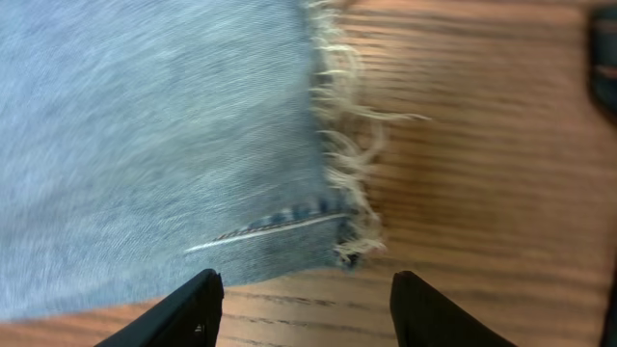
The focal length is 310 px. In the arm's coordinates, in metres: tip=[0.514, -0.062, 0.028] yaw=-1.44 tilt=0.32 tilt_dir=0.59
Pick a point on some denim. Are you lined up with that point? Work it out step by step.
Denim: pixel (164, 184)
Going straight down, the gripper lands at: (316, 248)
Offset right in the image ~ -0.067 m
Offset up in the image ~ 0.023 m
Image right, in the arm's axes = (cos(yaw), sin(yaw)) = (cos(-1.44), sin(-1.44)) = (0.130, -0.991)
Image up, in the arm's axes = (-sin(yaw), cos(yaw)) = (0.991, 0.130)
Move = offset right * image right + offset up * image up = -0.067 * (0.130, -0.991) + 0.023 * (0.991, 0.130) = (0.014, 0.069) m
New position = tip + move = (0.514, -0.062) + (0.014, 0.069) = (0.528, 0.007) m
Length of the move = sqrt(0.014**2 + 0.069**2) = 0.070 m
Lined up (within 0.02 m)? 0.070 >= 0.02, so no
